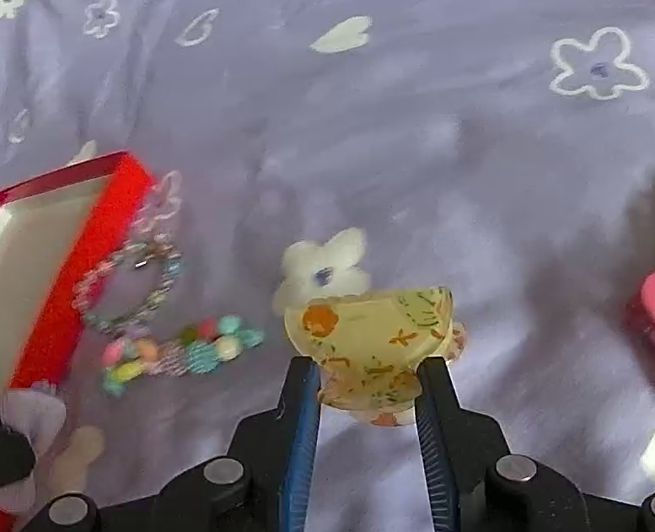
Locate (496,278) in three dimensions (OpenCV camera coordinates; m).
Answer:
(0.054, 0.004, 0.161)

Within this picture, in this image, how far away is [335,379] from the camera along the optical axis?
12.9 centimetres

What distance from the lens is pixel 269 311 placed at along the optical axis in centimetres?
20.2

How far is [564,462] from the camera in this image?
0.401 ft

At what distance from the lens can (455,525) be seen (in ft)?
0.241

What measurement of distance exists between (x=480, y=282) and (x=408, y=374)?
56mm

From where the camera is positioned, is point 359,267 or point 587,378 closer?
point 587,378

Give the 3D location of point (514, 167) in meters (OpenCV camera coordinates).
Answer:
(0.068, -0.036, 0.178)

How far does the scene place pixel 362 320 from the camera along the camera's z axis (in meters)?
0.125

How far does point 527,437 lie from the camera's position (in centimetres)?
13.2

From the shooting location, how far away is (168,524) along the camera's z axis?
67mm

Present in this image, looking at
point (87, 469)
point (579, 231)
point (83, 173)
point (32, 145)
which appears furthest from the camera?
point (32, 145)

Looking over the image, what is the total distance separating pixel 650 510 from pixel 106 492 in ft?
0.639

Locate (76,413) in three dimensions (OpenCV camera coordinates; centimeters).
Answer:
(-12.3, 7.3, 22.5)

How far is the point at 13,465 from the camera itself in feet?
0.459

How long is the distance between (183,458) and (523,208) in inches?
6.05

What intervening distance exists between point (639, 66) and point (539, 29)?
55 millimetres

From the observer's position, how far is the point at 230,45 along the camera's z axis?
1.059ft

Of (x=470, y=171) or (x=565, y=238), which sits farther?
(x=470, y=171)

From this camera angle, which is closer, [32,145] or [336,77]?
[336,77]

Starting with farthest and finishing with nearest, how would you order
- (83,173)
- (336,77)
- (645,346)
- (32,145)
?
(32,145) > (83,173) > (336,77) > (645,346)

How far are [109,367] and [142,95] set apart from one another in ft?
0.750

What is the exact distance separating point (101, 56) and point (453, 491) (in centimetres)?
46.8
